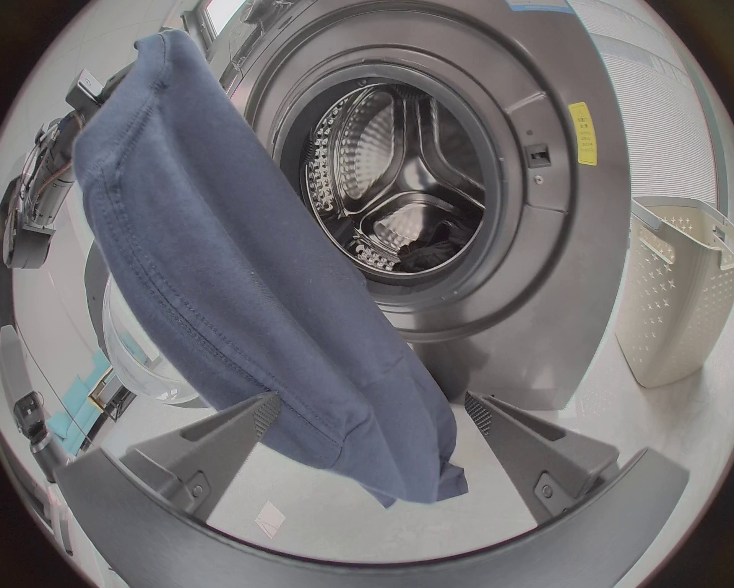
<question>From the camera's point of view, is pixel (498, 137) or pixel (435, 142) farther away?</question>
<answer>pixel (435, 142)</answer>
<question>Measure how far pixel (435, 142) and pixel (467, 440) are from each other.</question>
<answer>64.4 cm</answer>
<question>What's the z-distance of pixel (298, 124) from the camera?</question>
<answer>20.1 cm</answer>
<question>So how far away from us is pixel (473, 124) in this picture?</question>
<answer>12.9 cm</answer>
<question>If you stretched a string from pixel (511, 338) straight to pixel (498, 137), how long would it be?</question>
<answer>24.4 cm</answer>
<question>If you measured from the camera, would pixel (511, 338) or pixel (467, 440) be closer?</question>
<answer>pixel (511, 338)</answer>
